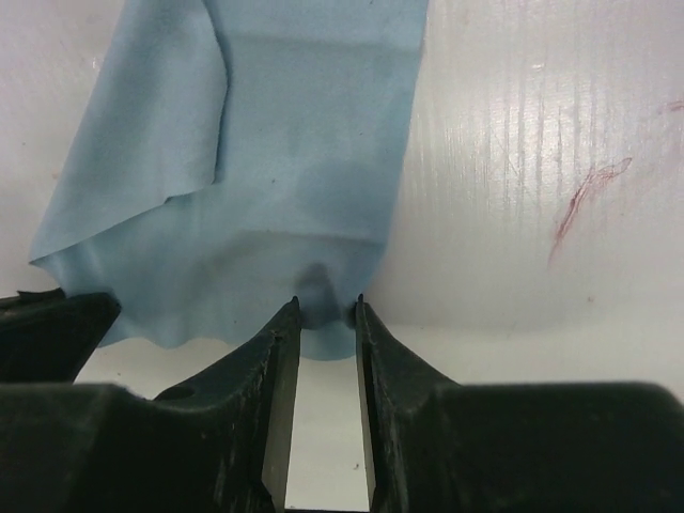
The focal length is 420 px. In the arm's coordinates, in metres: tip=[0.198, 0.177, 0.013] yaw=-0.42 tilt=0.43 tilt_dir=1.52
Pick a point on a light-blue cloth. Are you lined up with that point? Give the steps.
Light-blue cloth: at (227, 187)
Where the gripper would land: (328, 311)
Offset right in the image ~ -0.032 m
Offset up in the image ~ 0.045 m
Image right, in the arm's axes = (cos(yaw), sin(yaw)) = (cos(-0.42), sin(-0.42)) = (0.913, -0.408)
Image up, in the arm's axes = (-sin(yaw), cos(yaw)) = (0.408, 0.913)
Move = offset right * image right + offset up * image up = -0.032 * (0.913, -0.408) + 0.045 * (0.408, 0.913) = (-0.011, 0.054) m
Goal = tip + move = (0.198, 0.177) + (-0.011, 0.054) = (0.187, 0.231) m
Length of the move = sqrt((-0.011)**2 + 0.054**2) = 0.055 m
Lined up (within 0.02 m)? 0.055 >= 0.02, so no
